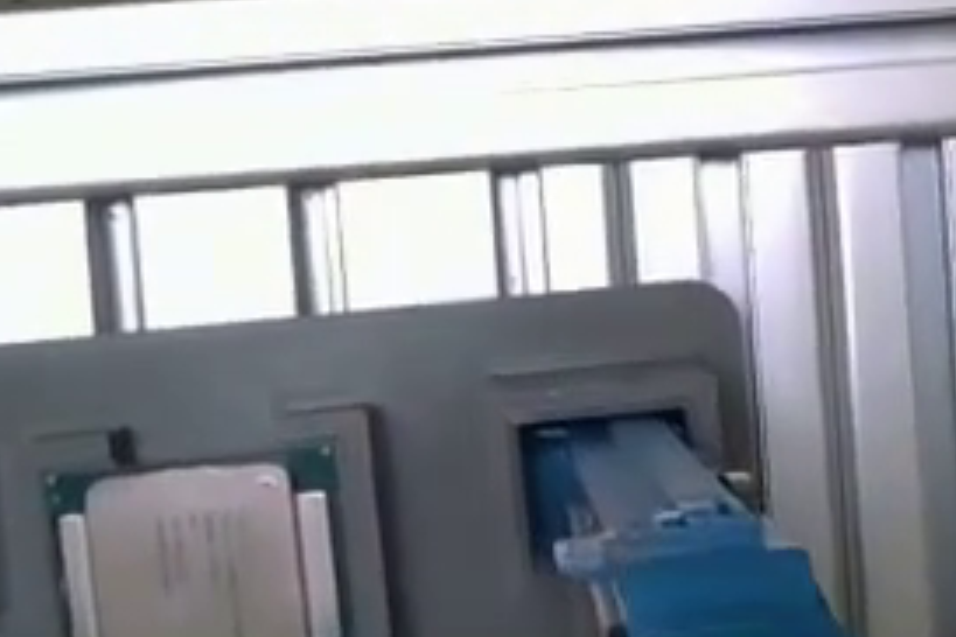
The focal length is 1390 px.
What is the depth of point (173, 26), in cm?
27.0
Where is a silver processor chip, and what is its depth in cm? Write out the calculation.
Location: (197, 551)
Edges: (91, 593), (303, 572)
Size in the image = √((303 - 91)² + (593 - 572)²) = 213 px
Physical size ≈ 3.9 cm
Distance from the camera = focal length · physical size / size in the image = 1390 · 3.9 / 213 = 25.5 cm
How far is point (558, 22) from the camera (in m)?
0.271
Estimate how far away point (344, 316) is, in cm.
26.4
